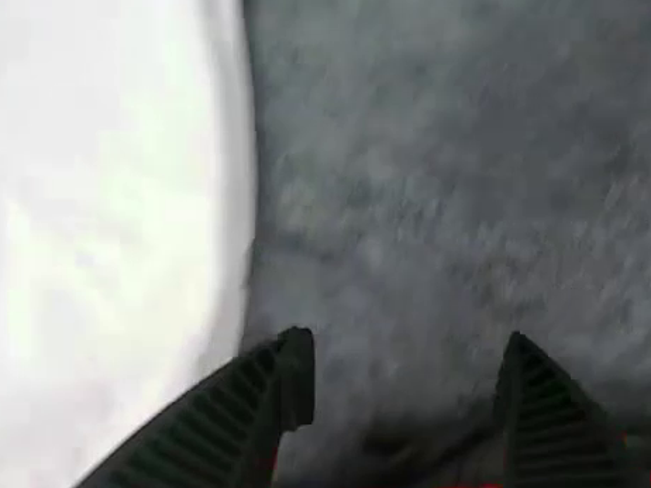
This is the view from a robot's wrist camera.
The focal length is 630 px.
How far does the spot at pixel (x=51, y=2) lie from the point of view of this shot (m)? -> 0.185
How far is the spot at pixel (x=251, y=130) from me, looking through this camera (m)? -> 0.197
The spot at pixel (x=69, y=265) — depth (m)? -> 0.203
